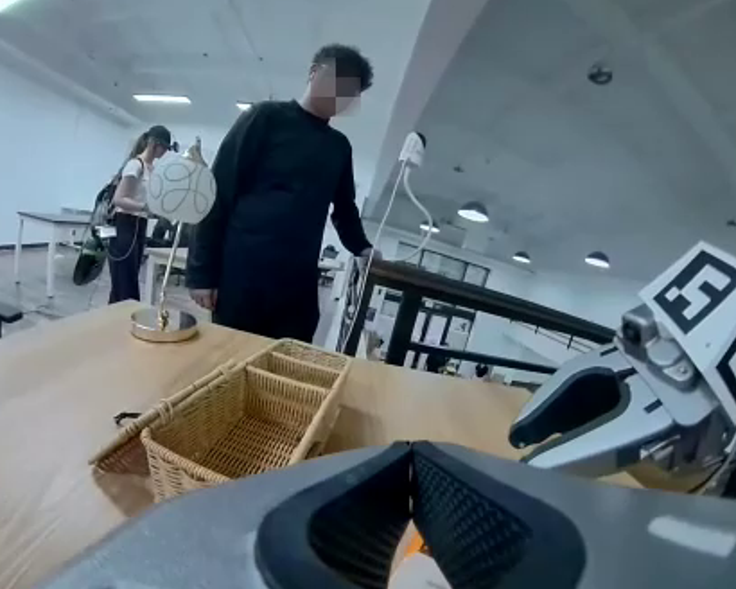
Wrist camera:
pixel (404, 390) camera depth: 57 cm
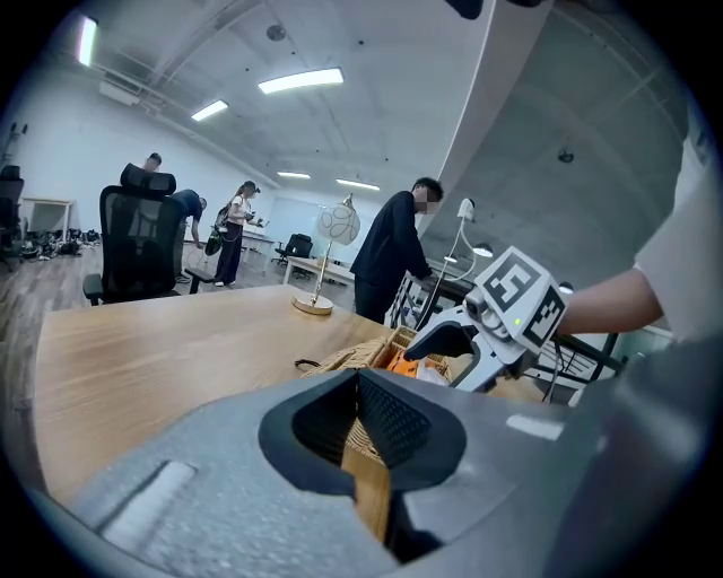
pixel (236, 164) camera depth: 376 cm
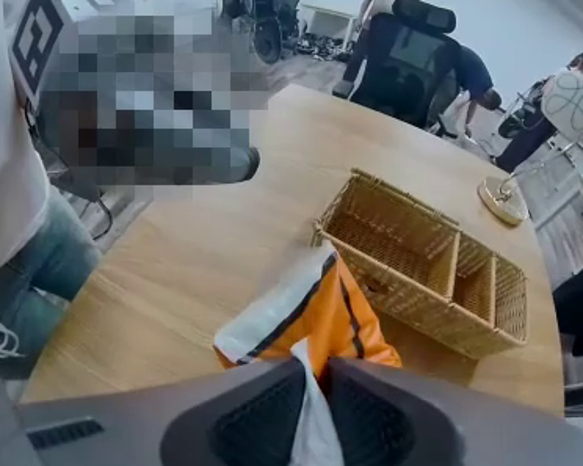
pixel (173, 289) camera depth: 29 cm
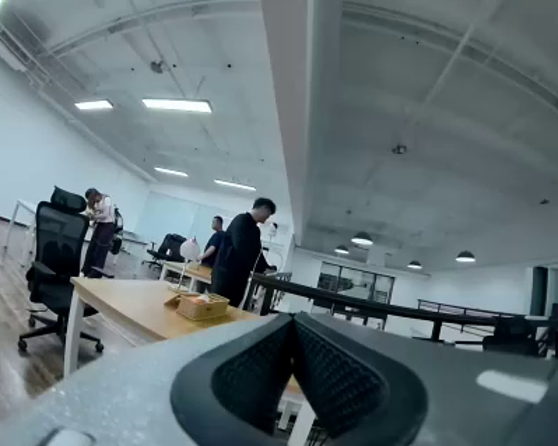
pixel (355, 74) camera depth: 229 cm
